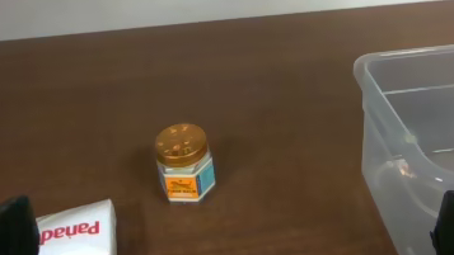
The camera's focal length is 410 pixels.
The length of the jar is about 5.8 cm.
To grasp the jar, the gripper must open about 3.9 cm.
